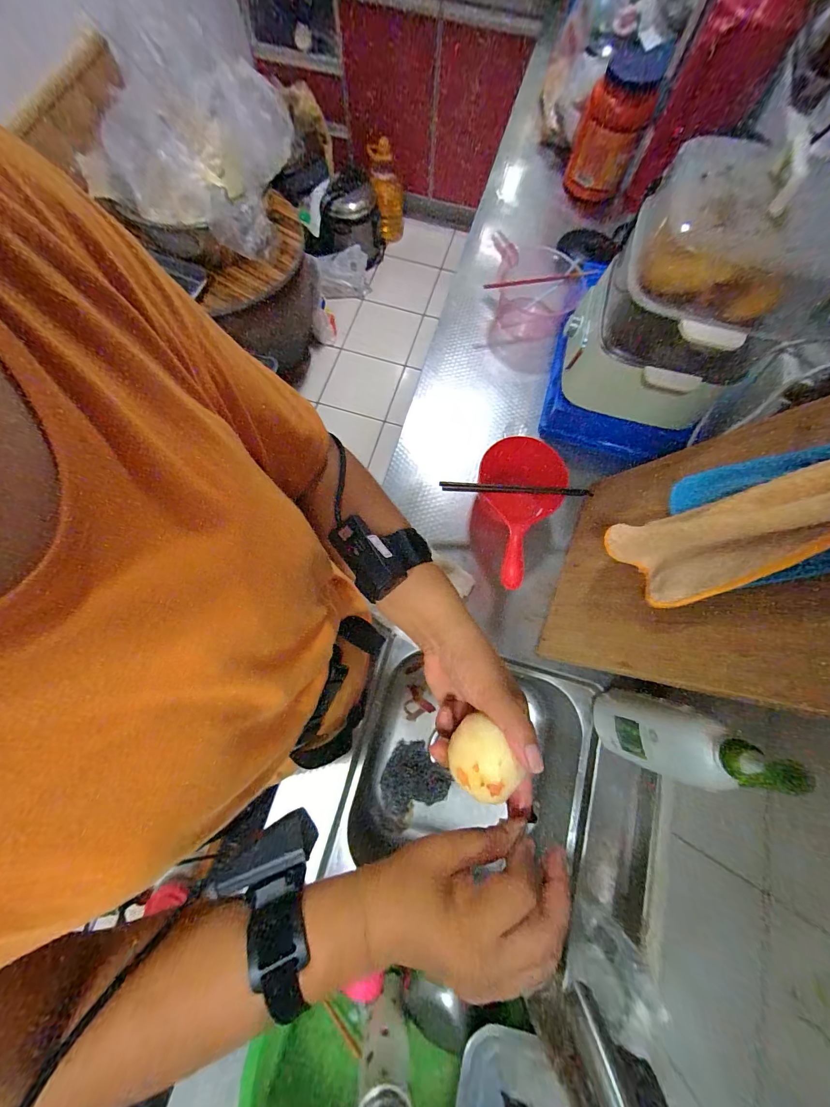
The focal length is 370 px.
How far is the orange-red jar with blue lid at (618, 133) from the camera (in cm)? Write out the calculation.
Opposite edges: (644, 49), (579, 203)
Physical size: about 34.6 cm
Size in the image = sqrt((644 - 579)^2 + (203 - 49)^2) = 167 px
Distance from the camera = focal length * physical size / size in the image = 370 * 34.6 / 167 = 76.7 cm
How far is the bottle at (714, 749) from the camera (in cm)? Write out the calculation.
Opposite edges: (592, 706), (809, 792)
Physical size: about 28.1 cm
Size in the image = sqrt((809 - 592)^2 + (792 - 706)^2) = 233 px
Distance from the camera = focal length * physical size / size in the image = 370 * 28.1 / 233 = 44.6 cm
